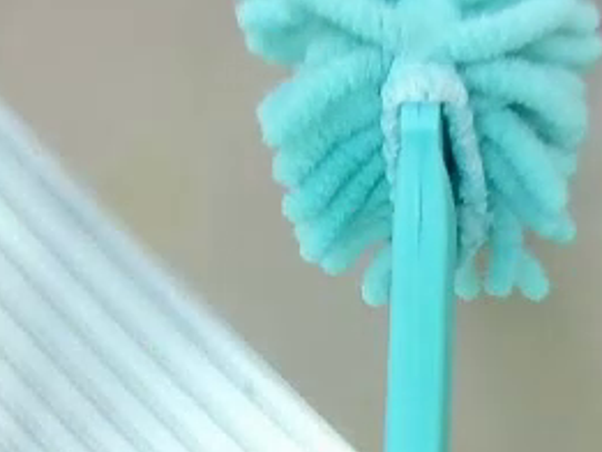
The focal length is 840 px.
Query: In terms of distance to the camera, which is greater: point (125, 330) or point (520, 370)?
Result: Point (125, 330)
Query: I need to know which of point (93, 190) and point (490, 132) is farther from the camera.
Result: Point (93, 190)
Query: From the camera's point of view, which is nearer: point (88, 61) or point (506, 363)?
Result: Point (506, 363)
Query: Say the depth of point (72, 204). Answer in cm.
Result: Approx. 56.7 cm
